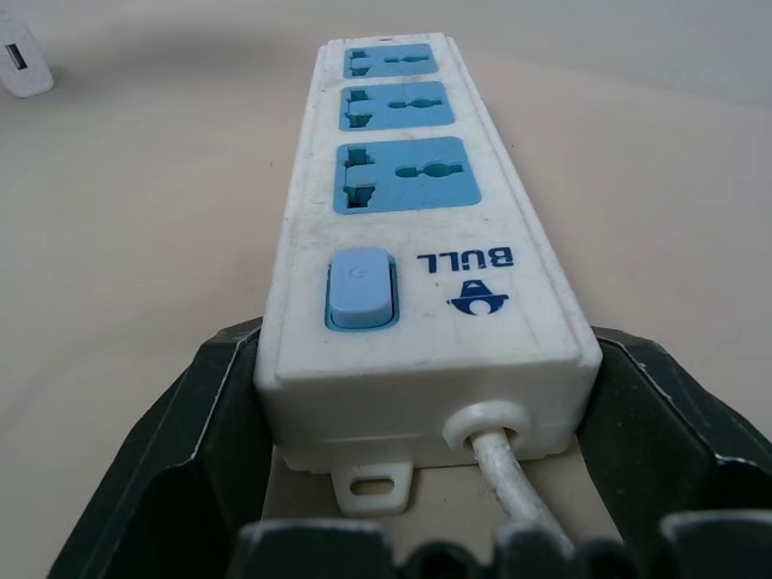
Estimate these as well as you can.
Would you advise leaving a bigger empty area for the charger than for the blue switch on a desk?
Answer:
yes
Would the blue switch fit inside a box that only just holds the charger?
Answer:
yes
